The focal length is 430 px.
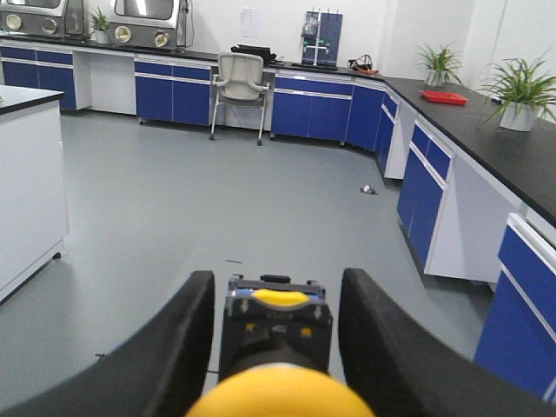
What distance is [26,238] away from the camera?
177.8 cm

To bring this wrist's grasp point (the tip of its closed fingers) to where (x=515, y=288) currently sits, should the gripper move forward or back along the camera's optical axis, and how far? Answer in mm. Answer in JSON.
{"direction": "forward", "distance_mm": 1052}

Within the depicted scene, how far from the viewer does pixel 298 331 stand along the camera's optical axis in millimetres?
108

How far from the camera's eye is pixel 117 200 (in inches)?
107.94

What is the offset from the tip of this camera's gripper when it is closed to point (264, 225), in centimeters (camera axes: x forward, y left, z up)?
(247.8, 7.7, -15.8)

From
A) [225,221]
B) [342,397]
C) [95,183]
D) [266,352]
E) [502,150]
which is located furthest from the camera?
[95,183]

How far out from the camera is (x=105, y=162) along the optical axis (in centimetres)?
340.5

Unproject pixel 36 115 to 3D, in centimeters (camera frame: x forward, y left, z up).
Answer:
(172.7, 96.1, 31.4)

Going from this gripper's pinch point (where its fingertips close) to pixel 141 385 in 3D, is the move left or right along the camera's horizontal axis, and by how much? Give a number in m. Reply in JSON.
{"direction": "left", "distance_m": 0.021}

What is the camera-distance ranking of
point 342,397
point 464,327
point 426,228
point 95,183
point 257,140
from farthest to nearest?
point 257,140 > point 95,183 > point 426,228 > point 464,327 > point 342,397

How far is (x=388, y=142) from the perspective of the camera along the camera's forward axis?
11.397 feet

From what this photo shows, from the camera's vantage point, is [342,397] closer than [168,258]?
Yes

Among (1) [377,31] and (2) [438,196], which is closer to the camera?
(2) [438,196]

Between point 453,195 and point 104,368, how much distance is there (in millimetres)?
2019

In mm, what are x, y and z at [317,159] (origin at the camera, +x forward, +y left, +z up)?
(4057, -381, 333)

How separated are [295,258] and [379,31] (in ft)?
11.306

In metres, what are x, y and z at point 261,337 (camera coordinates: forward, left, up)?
(0.106, 0.004, -0.035)

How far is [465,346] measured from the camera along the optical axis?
1.736 m

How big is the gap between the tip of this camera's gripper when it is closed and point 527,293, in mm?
1177

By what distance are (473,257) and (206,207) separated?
1.583 meters

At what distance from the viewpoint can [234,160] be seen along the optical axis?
377.9cm

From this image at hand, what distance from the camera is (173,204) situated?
9.028 feet

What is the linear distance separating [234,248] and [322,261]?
1.557 feet

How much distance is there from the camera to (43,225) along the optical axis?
6.192 feet

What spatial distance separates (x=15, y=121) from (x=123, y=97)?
3399mm

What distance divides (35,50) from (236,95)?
7.026ft
